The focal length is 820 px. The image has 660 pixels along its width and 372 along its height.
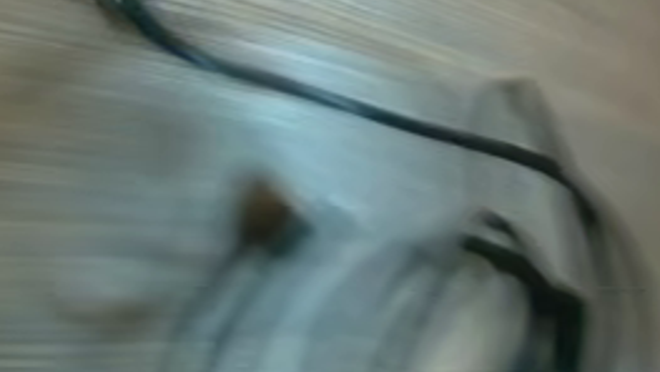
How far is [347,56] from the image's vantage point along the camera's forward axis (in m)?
0.340

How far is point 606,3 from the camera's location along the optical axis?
17.71 inches

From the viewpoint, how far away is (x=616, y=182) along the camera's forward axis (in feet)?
1.661

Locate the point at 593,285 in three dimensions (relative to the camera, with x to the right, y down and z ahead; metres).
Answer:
(0.158, 0.060, 0.522)

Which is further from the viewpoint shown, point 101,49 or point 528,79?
point 528,79

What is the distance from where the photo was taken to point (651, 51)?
0.493m

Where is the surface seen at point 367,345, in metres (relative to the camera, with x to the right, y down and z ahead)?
(0.017, 0.077, 0.399)

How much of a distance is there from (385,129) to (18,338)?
0.179m

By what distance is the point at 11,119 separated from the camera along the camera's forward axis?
252 mm

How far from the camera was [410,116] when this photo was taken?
37.5 cm

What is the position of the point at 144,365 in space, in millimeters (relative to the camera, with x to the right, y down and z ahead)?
(-73, 70, 314)

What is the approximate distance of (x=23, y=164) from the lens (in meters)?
0.258

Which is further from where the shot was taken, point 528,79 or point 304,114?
point 528,79

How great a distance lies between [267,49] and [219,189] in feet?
0.187

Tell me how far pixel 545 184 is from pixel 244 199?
20.2cm

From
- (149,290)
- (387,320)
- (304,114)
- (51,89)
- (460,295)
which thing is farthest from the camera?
(460,295)

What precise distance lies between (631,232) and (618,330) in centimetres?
7.0

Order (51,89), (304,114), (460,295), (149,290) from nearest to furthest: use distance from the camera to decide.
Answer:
(51,89) < (149,290) < (304,114) < (460,295)

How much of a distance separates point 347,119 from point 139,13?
0.110m

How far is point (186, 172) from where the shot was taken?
0.302m

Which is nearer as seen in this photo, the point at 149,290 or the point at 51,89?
the point at 51,89

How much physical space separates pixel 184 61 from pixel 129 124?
30 mm

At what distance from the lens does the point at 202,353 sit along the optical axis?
33.1cm
